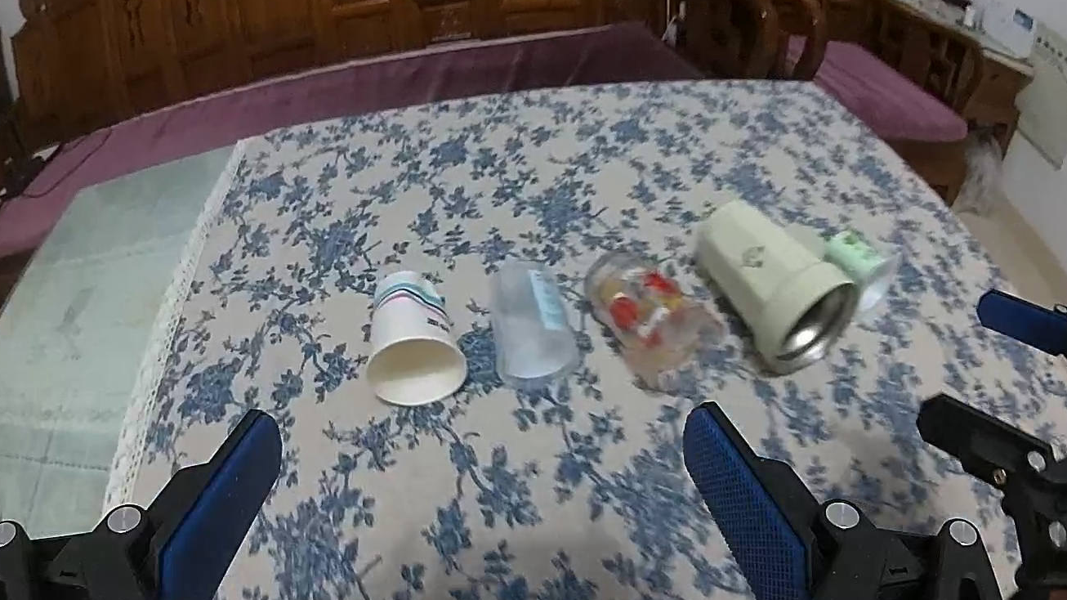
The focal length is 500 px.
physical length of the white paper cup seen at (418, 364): 0.099 m
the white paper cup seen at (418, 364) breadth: 0.060 m
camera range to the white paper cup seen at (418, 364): 0.341 m
